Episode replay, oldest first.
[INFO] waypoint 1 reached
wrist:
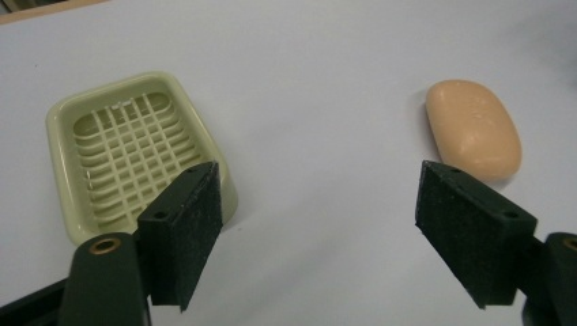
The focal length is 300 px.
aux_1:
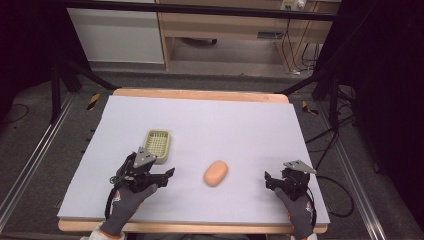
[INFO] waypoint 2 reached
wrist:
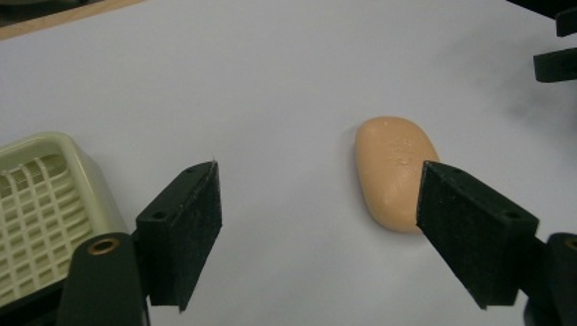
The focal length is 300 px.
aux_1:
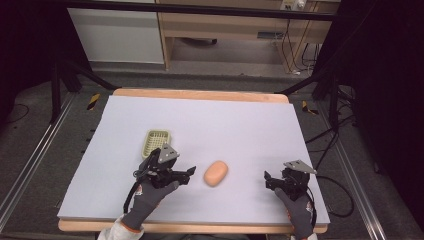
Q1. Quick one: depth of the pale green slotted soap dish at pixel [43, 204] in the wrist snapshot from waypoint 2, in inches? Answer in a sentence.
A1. The camera is separated from the pale green slotted soap dish at pixel [43, 204] in the wrist snapshot from waypoint 2 by 7.2 inches.

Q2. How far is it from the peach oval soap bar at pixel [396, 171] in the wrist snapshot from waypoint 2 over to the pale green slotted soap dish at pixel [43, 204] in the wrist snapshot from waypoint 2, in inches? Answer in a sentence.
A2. Going straight from the peach oval soap bar at pixel [396, 171] in the wrist snapshot from waypoint 2 to the pale green slotted soap dish at pixel [43, 204] in the wrist snapshot from waypoint 2 covers 8.8 inches.

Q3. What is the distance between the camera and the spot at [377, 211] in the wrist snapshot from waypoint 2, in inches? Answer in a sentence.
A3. The distance between the lens and the spot at [377, 211] in the wrist snapshot from waypoint 2 is 7.3 inches.

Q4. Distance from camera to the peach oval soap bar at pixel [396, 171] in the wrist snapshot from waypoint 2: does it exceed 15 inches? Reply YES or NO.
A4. NO

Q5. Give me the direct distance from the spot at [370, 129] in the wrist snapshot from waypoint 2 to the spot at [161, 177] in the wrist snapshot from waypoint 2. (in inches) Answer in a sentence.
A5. The distance from the spot at [370, 129] in the wrist snapshot from waypoint 2 to the spot at [161, 177] in the wrist snapshot from waypoint 2 is 6.1 inches.

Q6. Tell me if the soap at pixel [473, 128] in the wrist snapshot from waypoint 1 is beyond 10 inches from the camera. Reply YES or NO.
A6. NO

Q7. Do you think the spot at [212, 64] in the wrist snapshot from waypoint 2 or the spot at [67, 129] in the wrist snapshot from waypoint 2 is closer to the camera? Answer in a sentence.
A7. When the spot at [212, 64] in the wrist snapshot from waypoint 2 and the spot at [67, 129] in the wrist snapshot from waypoint 2 are compared by distance to the camera, the closer is the spot at [67, 129] in the wrist snapshot from waypoint 2.

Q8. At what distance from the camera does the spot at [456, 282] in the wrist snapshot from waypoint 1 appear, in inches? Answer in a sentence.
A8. The spot at [456, 282] in the wrist snapshot from waypoint 1 appears at a camera distance of 6.5 inches.

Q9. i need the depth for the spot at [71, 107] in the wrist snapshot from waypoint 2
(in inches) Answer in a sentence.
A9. From where the picture was taken, the spot at [71, 107] in the wrist snapshot from waypoint 2 is about 9.7 inches away.

